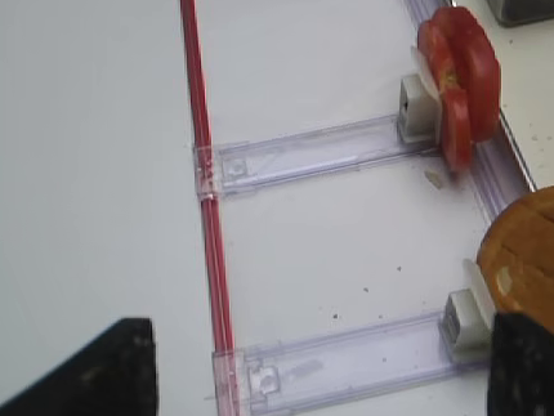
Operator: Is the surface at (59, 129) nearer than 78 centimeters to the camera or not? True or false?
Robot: true
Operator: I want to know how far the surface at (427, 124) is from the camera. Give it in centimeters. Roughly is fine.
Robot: The depth is 37 centimeters.
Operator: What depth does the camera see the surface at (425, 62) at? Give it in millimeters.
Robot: Around 364 millimeters.
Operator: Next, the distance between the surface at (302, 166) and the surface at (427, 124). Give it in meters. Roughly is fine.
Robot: Approximately 0.08 meters.
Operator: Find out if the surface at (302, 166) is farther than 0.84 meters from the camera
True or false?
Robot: false
